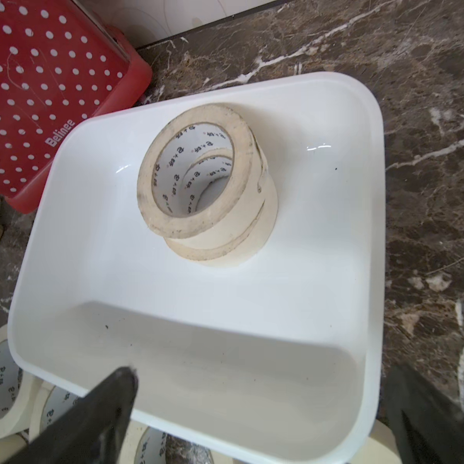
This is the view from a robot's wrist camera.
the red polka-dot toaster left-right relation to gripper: Left
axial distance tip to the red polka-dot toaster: 252 mm
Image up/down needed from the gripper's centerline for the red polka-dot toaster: Up
